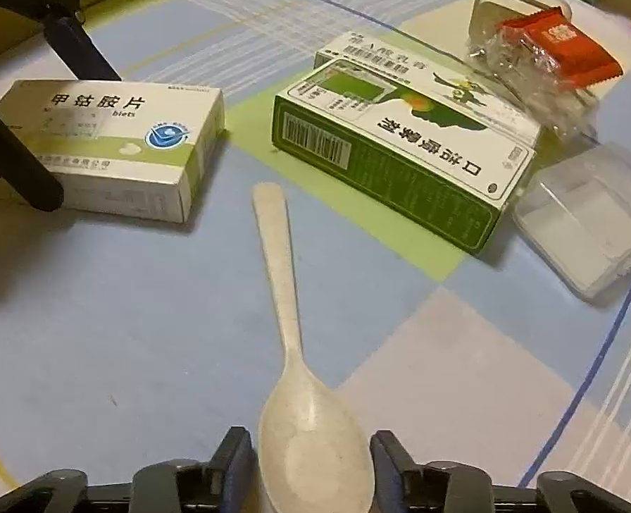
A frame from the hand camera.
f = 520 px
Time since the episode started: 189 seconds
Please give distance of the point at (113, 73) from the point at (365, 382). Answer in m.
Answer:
0.205
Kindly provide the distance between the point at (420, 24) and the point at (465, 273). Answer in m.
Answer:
0.234
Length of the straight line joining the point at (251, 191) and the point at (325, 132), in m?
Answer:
0.044
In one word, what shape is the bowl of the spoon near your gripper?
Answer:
Oval
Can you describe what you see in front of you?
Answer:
I see a pale spoon lying between two black gripper jaws on a surface covered with a blue, green and beige checked pattern. Behind it are white and green boxes with Chinese writing on them. On the right there is a clear plastic container and a small red packet with some clear crinkled plastic.
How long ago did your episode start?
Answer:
189 seconds ago
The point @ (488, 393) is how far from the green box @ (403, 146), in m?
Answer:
0.110
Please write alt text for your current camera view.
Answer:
A pale spoon sits between black gripper jaws on a checked cloth, with printed boxes behind it.
